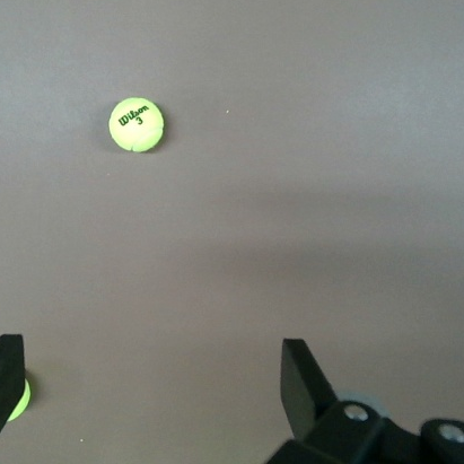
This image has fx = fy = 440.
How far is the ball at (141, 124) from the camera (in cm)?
54.4
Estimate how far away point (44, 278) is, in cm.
62.3
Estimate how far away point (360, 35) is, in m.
0.584
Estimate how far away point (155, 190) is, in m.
0.608
